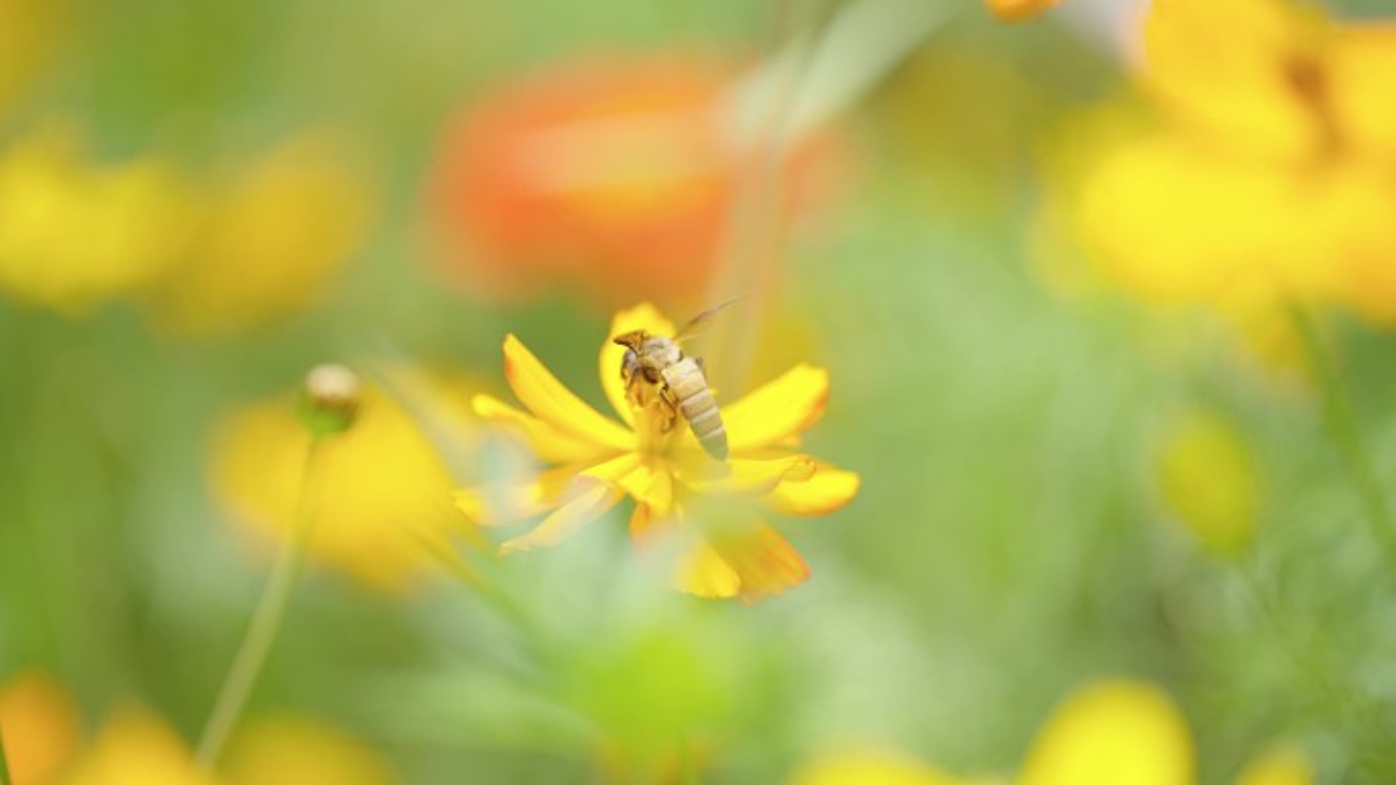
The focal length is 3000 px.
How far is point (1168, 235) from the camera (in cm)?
41.2
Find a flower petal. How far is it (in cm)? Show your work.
Location: (537, 433)
Edges: (470, 400), (592, 457)
Apparent size = √((592 - 470)² + (457 - 400)²) = 135 px
Actual size ≈ 1.2 cm
Depth = focal length × actual size / apparent size = 3000 × 1.2 / 135 = 26.7 cm
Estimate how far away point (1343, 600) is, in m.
0.38
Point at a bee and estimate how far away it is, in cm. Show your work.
Location: (674, 382)
Edges: (639, 331), (725, 459)
Apparent size = √((725 - 639)² + (459 - 331)²) = 154 px
Actual size ≈ 1.5 cm
Depth = focal length × actual size / apparent size = 3000 × 1.5 / 154 = 29.2 cm
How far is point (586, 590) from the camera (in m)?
0.36
